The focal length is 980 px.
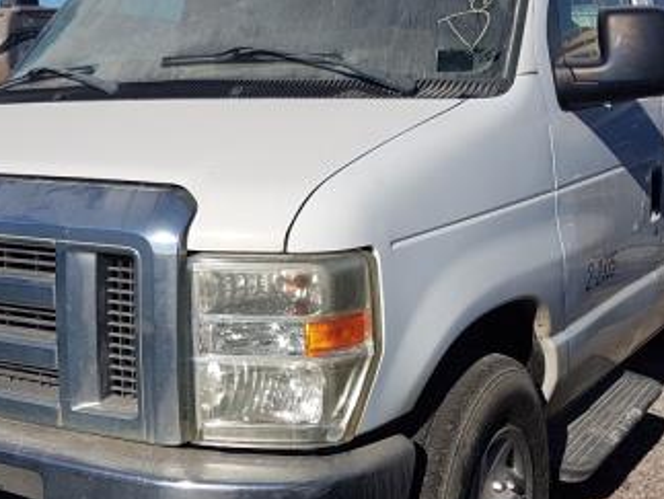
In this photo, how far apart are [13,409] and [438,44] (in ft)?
5.17

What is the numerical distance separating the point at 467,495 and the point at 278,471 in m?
0.68

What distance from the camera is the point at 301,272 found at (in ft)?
6.56

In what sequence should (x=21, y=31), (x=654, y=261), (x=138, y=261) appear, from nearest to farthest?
1. (x=138, y=261)
2. (x=654, y=261)
3. (x=21, y=31)

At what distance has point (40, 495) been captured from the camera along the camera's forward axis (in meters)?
2.26

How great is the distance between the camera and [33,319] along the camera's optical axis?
2197mm

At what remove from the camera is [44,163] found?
228 centimetres

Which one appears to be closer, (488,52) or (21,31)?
(488,52)

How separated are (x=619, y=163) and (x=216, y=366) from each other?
72.1 inches

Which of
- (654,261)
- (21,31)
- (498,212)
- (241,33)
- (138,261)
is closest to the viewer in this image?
(138,261)

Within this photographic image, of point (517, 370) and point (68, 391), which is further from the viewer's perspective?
point (517, 370)

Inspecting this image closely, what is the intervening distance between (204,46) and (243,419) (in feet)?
4.86

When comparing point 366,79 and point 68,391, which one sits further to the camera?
point 366,79

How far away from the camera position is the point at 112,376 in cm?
212

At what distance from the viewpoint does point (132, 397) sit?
2111 millimetres

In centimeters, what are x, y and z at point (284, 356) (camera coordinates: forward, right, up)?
(203, -10, -22)

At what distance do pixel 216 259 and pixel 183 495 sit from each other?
49 centimetres

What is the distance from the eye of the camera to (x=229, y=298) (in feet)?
6.61

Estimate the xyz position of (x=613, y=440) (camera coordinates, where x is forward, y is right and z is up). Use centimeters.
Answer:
(327, 90, -61)

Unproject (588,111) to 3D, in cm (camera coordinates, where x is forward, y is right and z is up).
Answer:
(313, 80, 43)

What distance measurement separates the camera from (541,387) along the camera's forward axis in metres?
3.05

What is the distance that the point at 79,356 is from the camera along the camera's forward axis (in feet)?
6.89

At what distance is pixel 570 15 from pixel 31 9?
3.35 metres
